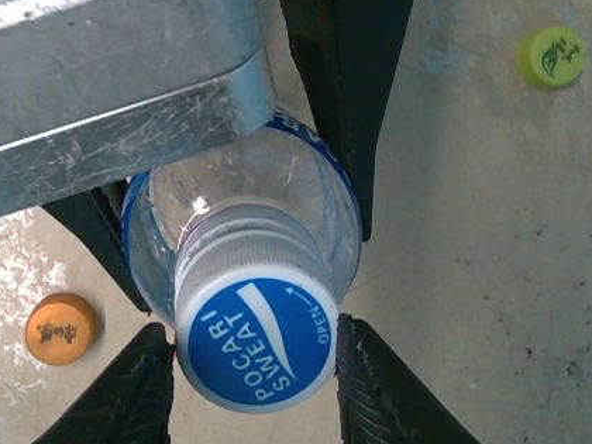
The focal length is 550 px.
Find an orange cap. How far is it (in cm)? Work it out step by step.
Position in the image: (61, 329)
Edge pixels: (34, 355), (87, 303)
Apparent size = √((87 - 34)² + (355 - 303)²) = 74 px
Physical size ≈ 3.1 cm
Depth = focal length × physical size / apparent size = 550 × 3.1 / 74 = 23.0 cm
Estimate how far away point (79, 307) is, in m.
0.244
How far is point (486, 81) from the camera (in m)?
0.272
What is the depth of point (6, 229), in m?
0.247
